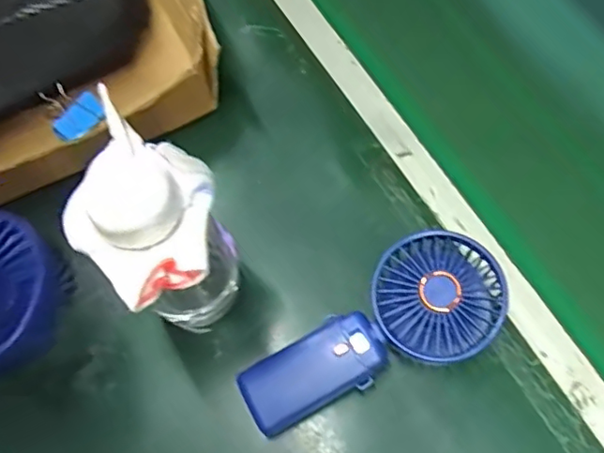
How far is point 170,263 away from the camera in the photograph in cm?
29.4

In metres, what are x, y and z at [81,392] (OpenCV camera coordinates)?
(-0.145, 0.111, 0.394)

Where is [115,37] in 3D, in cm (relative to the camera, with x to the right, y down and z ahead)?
(-15.0, -15.4, 48.5)

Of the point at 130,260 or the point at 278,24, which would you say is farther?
the point at 278,24

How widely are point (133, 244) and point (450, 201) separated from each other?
25.6 cm

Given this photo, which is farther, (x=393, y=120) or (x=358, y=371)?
(x=393, y=120)

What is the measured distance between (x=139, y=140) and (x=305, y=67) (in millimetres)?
209

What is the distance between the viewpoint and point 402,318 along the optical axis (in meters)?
0.36

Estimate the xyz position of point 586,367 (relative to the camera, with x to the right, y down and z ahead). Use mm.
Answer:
(203, 100, 382)

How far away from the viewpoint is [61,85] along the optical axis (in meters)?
0.46

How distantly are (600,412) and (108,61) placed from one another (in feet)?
1.52

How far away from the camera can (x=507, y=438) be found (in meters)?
0.36

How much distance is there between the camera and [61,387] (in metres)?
0.39

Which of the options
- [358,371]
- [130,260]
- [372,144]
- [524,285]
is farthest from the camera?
[372,144]

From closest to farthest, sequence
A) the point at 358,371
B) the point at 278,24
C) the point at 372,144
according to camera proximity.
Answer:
the point at 358,371 → the point at 372,144 → the point at 278,24

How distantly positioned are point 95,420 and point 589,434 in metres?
0.33

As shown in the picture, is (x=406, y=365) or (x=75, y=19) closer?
(x=406, y=365)

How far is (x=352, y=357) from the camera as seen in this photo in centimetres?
36.3

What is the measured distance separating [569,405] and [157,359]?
0.941 feet

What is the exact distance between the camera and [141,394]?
15.71 inches

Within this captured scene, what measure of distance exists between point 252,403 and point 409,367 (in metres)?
0.11

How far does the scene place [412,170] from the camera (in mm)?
454

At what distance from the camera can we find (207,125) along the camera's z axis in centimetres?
48.3
